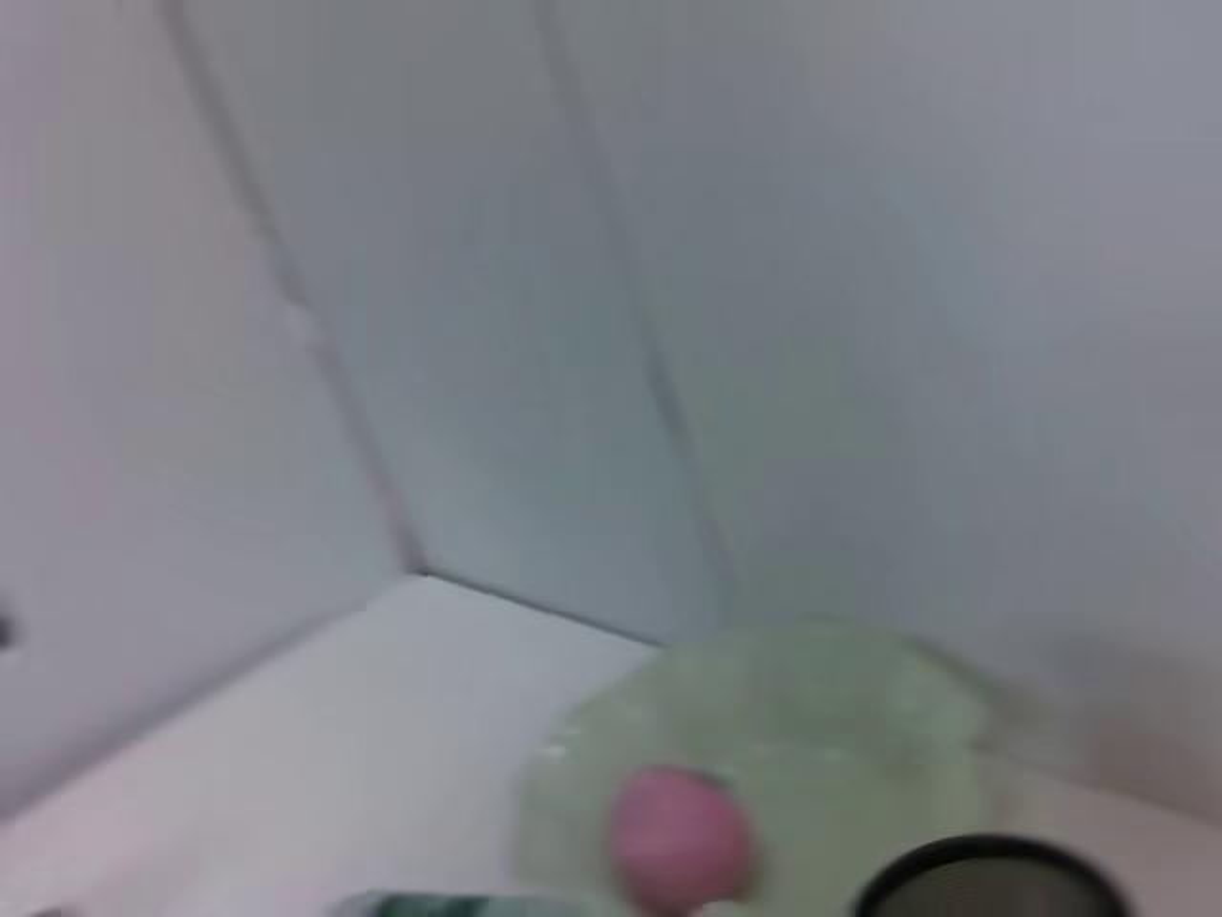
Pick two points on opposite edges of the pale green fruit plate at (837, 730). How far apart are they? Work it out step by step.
Real span ~ 21.5 cm
Opposite edges: (531, 764), (977, 773)
Span in the image = sqrt((977 - 531)**2 + (773 - 764)**2) = 446 px
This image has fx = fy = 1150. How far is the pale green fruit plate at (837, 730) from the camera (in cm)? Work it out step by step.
Depth = focal length * real span / span in the image = 1150 * 21.5 / 446 = 55.4 cm
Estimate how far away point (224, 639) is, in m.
0.896
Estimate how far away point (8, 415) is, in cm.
78.2
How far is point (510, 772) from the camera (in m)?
0.653
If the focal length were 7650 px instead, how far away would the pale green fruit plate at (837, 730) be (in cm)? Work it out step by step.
Depth = focal length * real span / span in the image = 7650 * 21.5 / 446 = 368.8 cm
